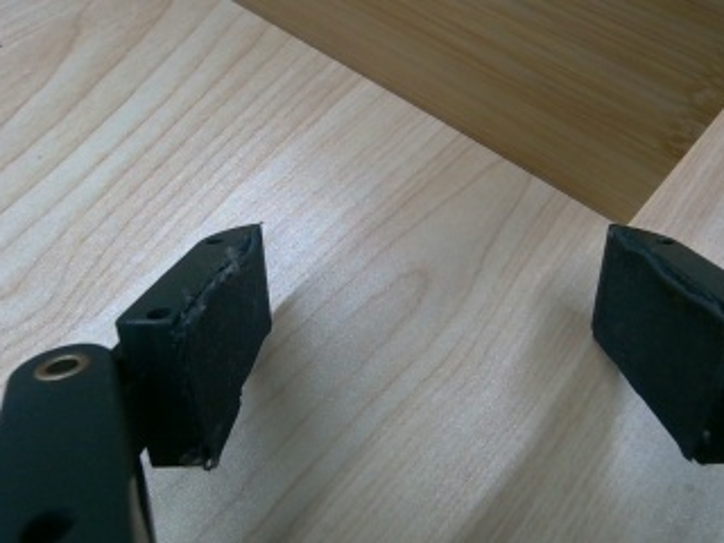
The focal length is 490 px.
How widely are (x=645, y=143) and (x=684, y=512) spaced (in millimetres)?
68

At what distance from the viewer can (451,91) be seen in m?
0.114

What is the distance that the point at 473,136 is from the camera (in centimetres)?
12.0

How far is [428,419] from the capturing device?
9.4cm

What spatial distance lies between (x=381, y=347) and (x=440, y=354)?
12mm

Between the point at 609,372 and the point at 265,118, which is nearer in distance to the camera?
the point at 609,372

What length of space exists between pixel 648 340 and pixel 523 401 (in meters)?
0.028

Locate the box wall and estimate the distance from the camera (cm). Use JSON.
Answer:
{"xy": [555, 78], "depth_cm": 9.2}

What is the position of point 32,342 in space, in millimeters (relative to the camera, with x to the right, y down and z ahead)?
(-68, 15, 107)

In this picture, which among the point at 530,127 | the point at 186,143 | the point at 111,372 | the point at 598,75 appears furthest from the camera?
the point at 186,143

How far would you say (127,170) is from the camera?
124mm

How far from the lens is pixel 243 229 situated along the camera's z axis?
0.090m

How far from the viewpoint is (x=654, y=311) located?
72mm

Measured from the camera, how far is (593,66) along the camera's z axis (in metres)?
0.085

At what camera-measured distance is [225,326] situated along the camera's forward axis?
75mm

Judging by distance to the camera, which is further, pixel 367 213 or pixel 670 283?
pixel 367 213

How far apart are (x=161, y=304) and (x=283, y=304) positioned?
0.041 metres

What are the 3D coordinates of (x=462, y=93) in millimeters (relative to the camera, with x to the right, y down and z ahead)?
(23, -41, 112)
